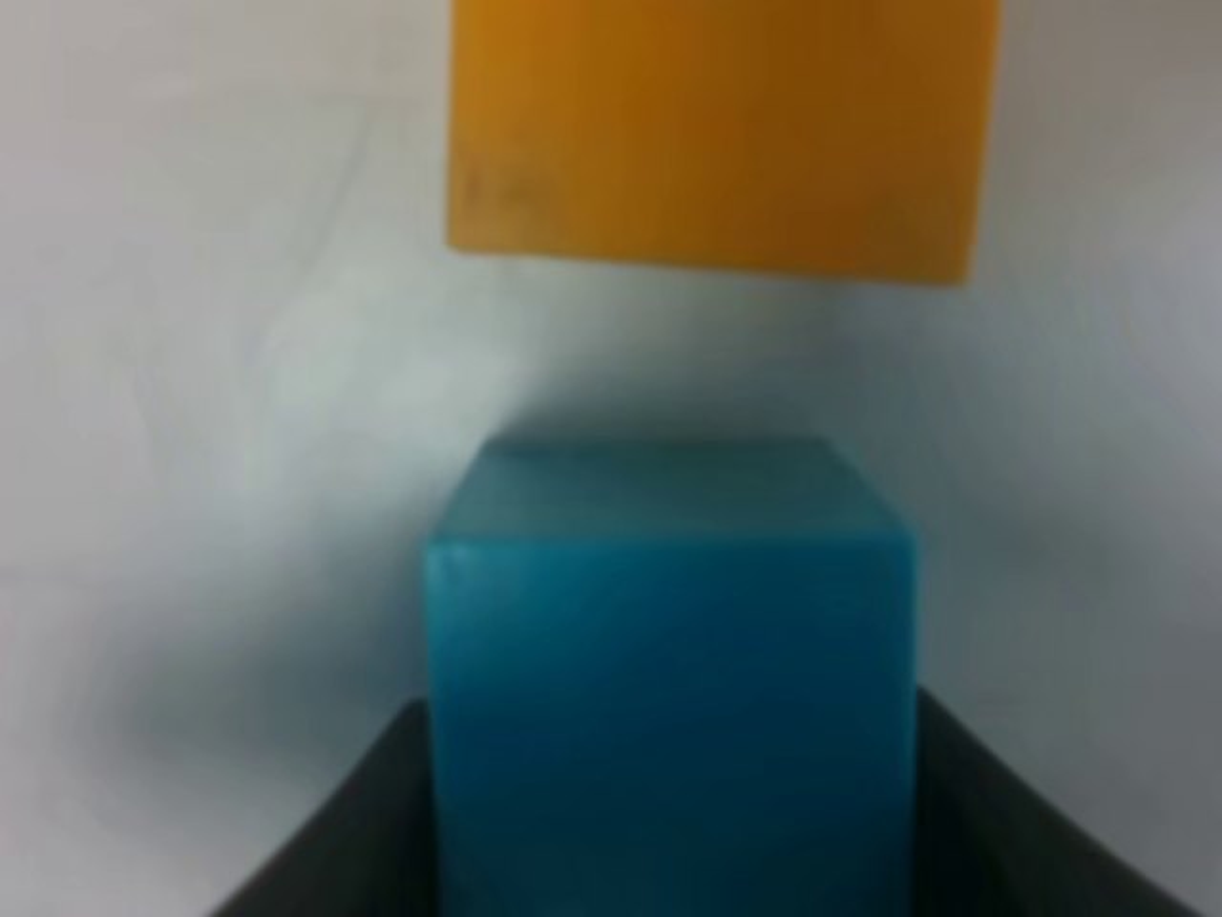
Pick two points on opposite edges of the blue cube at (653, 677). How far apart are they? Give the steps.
True span ≈ 4.0 cm
Endpoints: (428, 677), (915, 677)
Span in the image = 915 - 428 = 487 px
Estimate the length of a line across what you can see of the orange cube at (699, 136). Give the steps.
True span ≈ 4.5 cm
Endpoints: (449, 132), (983, 142)
Span in the image = √((983 - 449)² + (142 - 132)²) = 534 px
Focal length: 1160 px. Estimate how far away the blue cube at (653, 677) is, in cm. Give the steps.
Depth = focal length · true span / span in the image = 1160 · 4.0 / 487 = 9.5 cm
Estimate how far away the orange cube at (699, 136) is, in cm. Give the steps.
Depth = focal length · true span / span in the image = 1160 · 4.5 / 534 = 9.8 cm
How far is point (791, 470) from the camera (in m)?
0.11
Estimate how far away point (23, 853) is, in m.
0.13
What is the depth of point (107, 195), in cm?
11.9
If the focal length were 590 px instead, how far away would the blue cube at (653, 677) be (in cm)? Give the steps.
Depth = focal length · true span / span in the image = 590 · 4.0 / 487 = 4.8 cm
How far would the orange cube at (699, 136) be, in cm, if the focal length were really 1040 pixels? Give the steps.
Depth = focal length · true span / span in the image = 1040 · 4.5 / 534 = 8.8 cm
